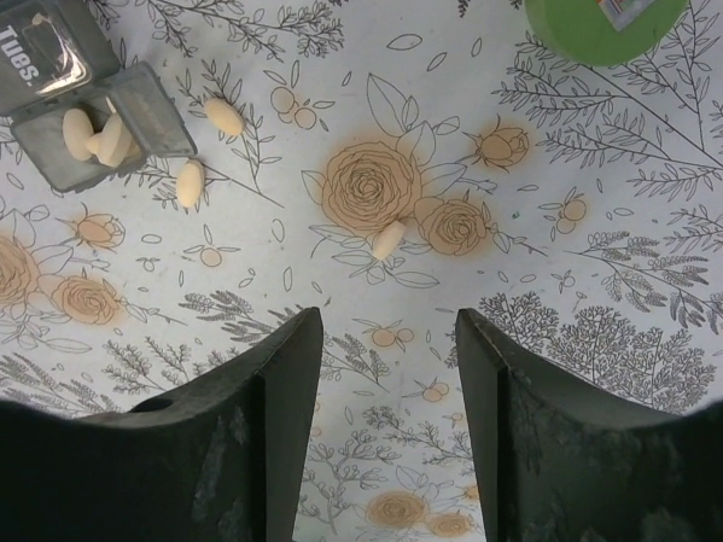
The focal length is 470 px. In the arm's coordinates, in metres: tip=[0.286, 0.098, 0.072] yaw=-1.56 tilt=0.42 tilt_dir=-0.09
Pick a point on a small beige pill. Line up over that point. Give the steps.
Small beige pill: at (221, 114)
Spot straight below the gripper: (380, 246)
Error right in the image ≈ -0.057 m
Error up in the image ≈ 0.057 m
Image right, in the arm's axes = (cos(yaw), sin(yaw)) = (cos(-1.56), sin(-1.56)) = (0.011, -1.000)
Image up, in the arm's axes = (-sin(yaw), cos(yaw)) = (1.000, 0.011)
Move = error right × image right + error up × image up = -0.057 × (0.011, -1.000) + 0.057 × (1.000, 0.011) = (0.056, 0.058) m
Goal = tip + move = (0.286, 0.098) + (0.056, 0.058) = (0.342, 0.156) m
Distance to move = √(0.056² + 0.058²) = 0.081 m
Lined up already (within 0.02 m)? 0.081 ≥ 0.02, so no
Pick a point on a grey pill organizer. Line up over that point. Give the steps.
Grey pill organizer: at (60, 65)
Spot straight below the gripper: (380, 246)
Error right in the image ≈ -0.100 m
Error up in the image ≈ 0.075 m
Image right, in the arm's axes = (cos(yaw), sin(yaw)) = (cos(-1.56), sin(-1.56)) = (0.011, -1.000)
Image up, in the arm's axes = (-sin(yaw), cos(yaw)) = (1.000, 0.011)
Move = error right × image right + error up × image up = -0.100 × (0.011, -1.000) + 0.075 × (1.000, 0.011) = (0.074, 0.101) m
Goal = tip + move = (0.286, 0.098) + (0.074, 0.101) = (0.360, 0.199) m
Distance to move = √(0.074² + 0.101²) = 0.125 m
Lined up already (within 0.02 m)? 0.125 ≥ 0.02, so no
